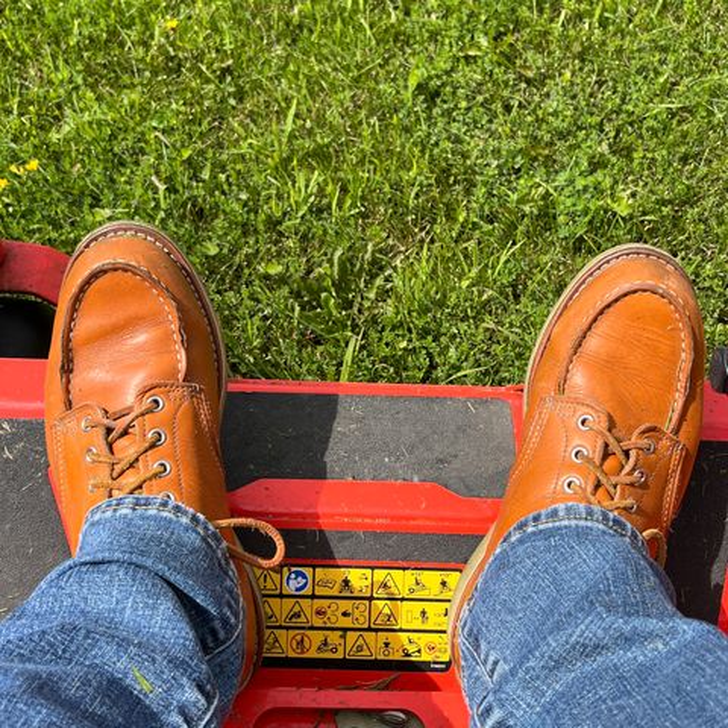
(1) Find the distance between the yellow warning decal seen at <357, 615> and the camera. [centimetres]
Solution: approximately 95.3 centimeters
(2) Estimate how far from the lens the jeans cuff seen at <167, 552> is. [centimetres]
Solution: approximately 86.8 centimeters
(3) Find out if the tan leather boot seen at <141, 392> is farther than 50 centimeters from the camera
Solution: yep
(4) What's the distance from my viewpoint to pixel <119, 146>? [centimetres]
Solution: approximately 117.3 centimeters
(5) Any idea how far the tan leather boot seen at <141, 392> is from the yellow warning decal seen at <357, 615>? [centimetres]
Solution: approximately 19.4 centimeters
(6) distance from camera to pixel <473, 53>? [centimetres]
Solution: approximately 120.3 centimeters
